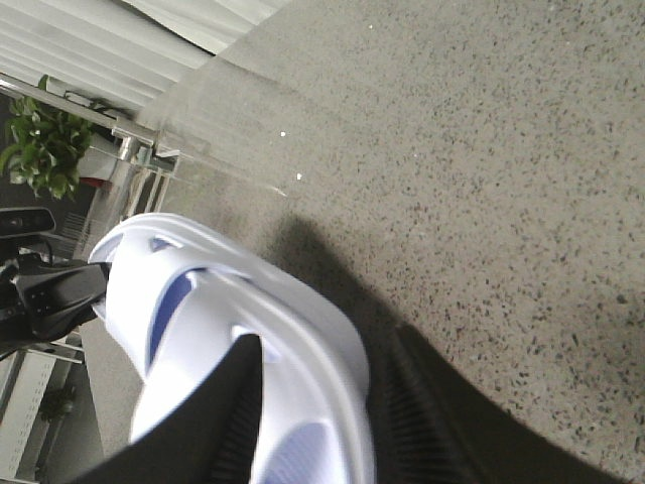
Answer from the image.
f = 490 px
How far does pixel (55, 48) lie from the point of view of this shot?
119.8 cm
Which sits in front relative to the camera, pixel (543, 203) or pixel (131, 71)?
Pixel (543, 203)
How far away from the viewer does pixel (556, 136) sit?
22.0 cm
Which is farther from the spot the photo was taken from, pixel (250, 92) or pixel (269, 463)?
Pixel (250, 92)
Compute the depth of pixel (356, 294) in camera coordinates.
30.6 cm
